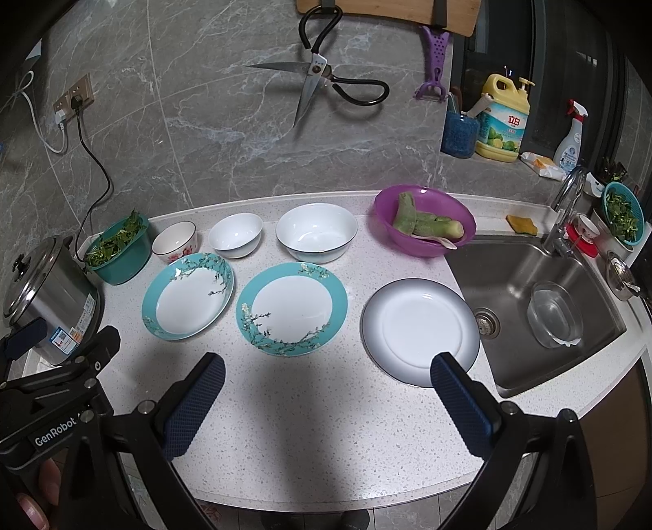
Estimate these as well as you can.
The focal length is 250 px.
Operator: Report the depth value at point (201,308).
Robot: roughly 418 mm
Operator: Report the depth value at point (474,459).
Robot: roughly 237 mm
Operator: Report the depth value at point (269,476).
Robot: roughly 243 mm
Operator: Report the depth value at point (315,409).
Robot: roughly 306 mm
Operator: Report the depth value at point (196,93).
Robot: roughly 330 mm
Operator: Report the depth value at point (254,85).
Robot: roughly 342 mm
